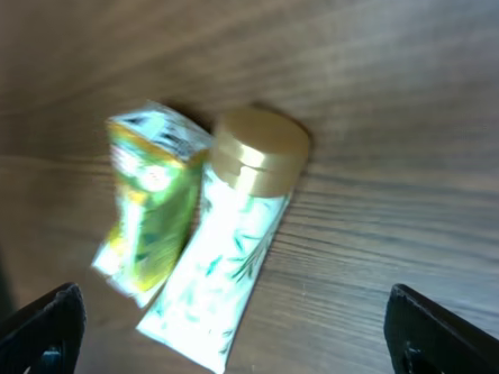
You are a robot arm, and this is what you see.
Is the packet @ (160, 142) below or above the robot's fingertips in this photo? above
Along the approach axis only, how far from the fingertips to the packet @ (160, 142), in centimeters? ~11.4 centimeters
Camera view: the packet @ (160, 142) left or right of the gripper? left
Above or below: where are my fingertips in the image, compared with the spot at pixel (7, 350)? above
